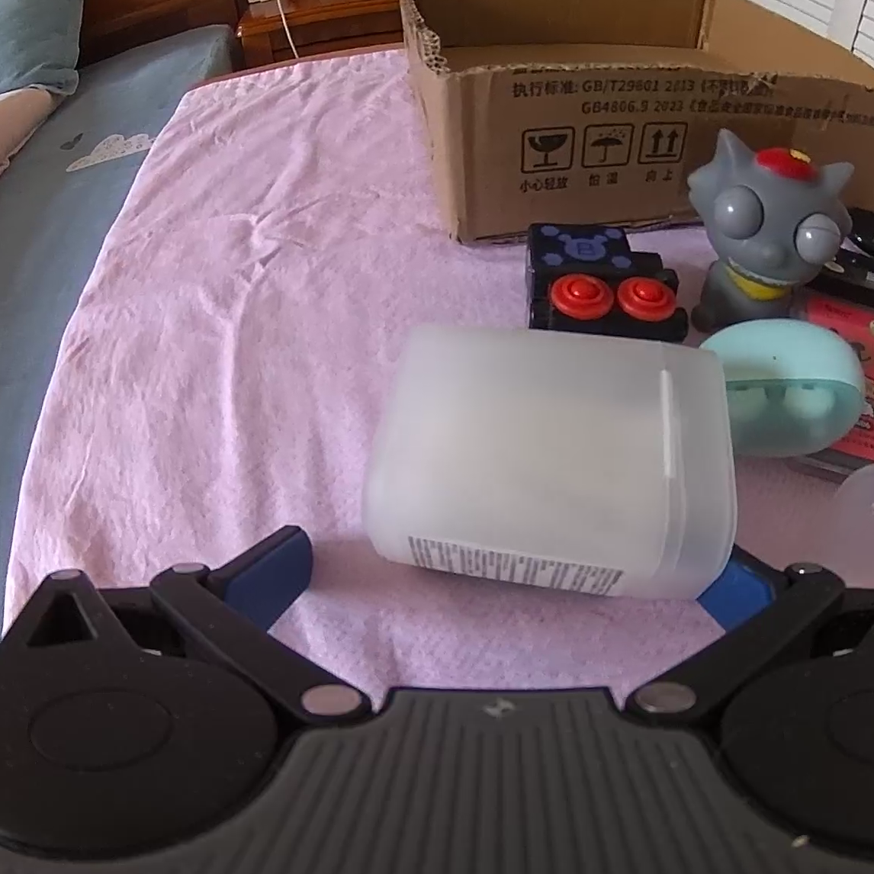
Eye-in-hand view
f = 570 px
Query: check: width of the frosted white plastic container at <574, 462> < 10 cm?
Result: yes
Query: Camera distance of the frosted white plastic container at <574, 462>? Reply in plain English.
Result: The frosted white plastic container at <574, 462> lies at roughly 12.3 cm from the camera.
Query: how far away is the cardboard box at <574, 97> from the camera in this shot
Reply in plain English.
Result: The depth of the cardboard box at <574, 97> is 17.9 cm.
